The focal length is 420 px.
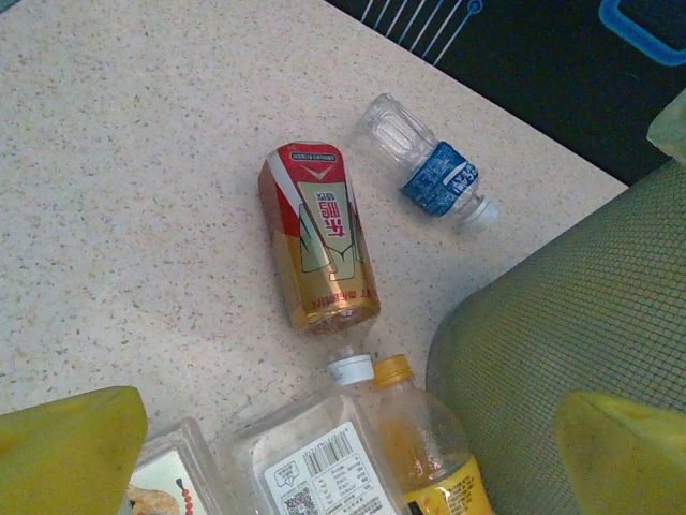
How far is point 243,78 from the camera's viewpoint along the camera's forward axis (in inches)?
16.22

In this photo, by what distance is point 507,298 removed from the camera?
0.957 feet

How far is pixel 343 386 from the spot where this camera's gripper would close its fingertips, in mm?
190

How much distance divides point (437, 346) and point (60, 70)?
1.272ft

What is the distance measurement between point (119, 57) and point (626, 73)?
559 mm

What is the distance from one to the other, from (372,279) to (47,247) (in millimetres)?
225

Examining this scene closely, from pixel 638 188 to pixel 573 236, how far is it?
0.147 feet

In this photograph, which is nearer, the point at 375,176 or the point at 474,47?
the point at 375,176

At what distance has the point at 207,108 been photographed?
14.94 inches

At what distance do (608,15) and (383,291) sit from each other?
0.40 metres

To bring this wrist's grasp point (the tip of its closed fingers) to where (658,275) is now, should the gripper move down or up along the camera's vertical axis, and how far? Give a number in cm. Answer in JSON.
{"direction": "up", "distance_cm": 2.6}

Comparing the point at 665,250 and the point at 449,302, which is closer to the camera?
the point at 665,250

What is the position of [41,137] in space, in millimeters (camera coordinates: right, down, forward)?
(-227, -89, 310)

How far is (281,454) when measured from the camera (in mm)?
234

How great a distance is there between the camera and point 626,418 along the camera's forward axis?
74 millimetres

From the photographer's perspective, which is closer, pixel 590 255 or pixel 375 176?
pixel 590 255

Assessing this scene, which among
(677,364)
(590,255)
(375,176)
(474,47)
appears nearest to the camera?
(677,364)

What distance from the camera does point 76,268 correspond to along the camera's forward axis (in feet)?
0.93

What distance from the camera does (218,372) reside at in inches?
11.39

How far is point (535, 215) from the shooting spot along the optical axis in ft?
1.64

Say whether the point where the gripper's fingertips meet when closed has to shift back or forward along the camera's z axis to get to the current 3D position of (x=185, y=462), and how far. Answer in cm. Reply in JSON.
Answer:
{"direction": "forward", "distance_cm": 11.8}

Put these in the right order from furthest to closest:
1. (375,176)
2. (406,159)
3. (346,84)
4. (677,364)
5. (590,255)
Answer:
1. (346,84)
2. (375,176)
3. (406,159)
4. (590,255)
5. (677,364)

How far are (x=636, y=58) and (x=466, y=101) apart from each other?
0.634 ft

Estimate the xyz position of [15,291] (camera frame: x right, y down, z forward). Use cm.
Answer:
(-20.9, 2.2, 26.3)

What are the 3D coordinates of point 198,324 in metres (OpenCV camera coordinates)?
(-0.103, 0.048, 0.298)

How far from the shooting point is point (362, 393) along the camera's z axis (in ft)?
1.06

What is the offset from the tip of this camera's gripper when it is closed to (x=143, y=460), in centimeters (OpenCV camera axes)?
(-10.1, 6.7, 11.3)
